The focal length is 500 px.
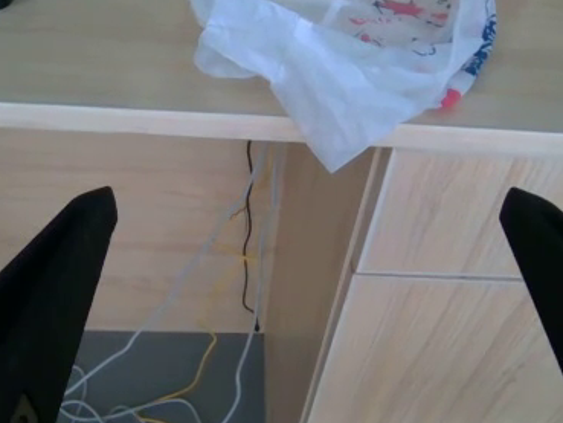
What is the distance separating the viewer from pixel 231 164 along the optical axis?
0.84 m

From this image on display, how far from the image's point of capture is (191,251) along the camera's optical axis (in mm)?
978

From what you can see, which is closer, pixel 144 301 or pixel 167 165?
pixel 167 165

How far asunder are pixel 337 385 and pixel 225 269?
0.53 metres

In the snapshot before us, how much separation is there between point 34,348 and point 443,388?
521mm

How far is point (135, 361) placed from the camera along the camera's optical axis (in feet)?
3.59

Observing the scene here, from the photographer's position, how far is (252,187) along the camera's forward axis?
0.86 meters

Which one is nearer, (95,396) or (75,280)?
(75,280)

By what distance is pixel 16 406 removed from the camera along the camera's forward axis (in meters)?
0.08

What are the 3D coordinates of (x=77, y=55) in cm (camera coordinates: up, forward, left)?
(10.7, 34.3, 14.0)

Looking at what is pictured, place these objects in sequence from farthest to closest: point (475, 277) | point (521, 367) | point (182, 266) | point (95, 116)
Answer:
point (182, 266) > point (521, 367) > point (475, 277) > point (95, 116)

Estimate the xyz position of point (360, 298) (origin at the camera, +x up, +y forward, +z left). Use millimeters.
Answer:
(-74, 421, -68)

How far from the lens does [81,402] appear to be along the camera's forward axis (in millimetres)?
1033

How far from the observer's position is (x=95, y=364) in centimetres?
108.6

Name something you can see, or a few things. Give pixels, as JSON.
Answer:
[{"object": "bag", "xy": [345, 23]}]

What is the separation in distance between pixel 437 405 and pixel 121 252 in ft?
2.19

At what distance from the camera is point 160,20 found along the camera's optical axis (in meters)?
0.40

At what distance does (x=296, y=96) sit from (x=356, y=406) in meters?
0.41
